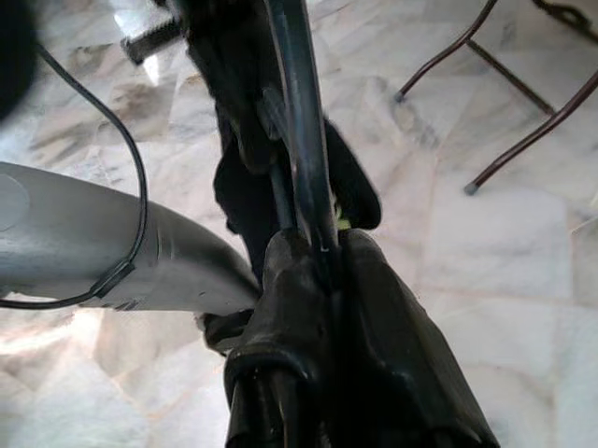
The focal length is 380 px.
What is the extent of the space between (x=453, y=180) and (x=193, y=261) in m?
0.799

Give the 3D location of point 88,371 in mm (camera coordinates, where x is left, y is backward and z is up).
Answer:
(494, -875, -352)

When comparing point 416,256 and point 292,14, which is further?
point 416,256

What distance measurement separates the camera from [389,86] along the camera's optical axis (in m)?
1.207

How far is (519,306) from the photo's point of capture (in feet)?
2.457

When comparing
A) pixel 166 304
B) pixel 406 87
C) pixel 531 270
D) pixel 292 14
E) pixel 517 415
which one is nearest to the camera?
pixel 292 14

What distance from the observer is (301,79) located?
7.3cm

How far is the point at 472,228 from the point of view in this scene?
862 millimetres

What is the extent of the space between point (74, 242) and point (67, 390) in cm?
82.6

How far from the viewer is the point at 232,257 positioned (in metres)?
0.366

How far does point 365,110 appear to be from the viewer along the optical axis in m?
1.168

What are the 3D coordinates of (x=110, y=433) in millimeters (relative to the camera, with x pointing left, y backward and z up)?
(399, -790, -449)

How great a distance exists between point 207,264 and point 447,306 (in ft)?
2.001

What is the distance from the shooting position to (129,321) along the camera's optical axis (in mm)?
921

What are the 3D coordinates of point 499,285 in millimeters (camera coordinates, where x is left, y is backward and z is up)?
(-417, -782, -135)

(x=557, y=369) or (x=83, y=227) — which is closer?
(x=83, y=227)

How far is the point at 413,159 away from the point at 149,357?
2.699 ft

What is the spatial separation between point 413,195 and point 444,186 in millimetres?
80

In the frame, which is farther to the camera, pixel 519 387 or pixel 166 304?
pixel 519 387

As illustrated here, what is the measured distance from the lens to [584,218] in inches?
32.31

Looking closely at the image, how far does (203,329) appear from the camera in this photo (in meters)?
0.409

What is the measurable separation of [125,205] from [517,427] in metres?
0.718

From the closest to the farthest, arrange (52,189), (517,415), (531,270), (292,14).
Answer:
(292,14) < (52,189) < (517,415) < (531,270)
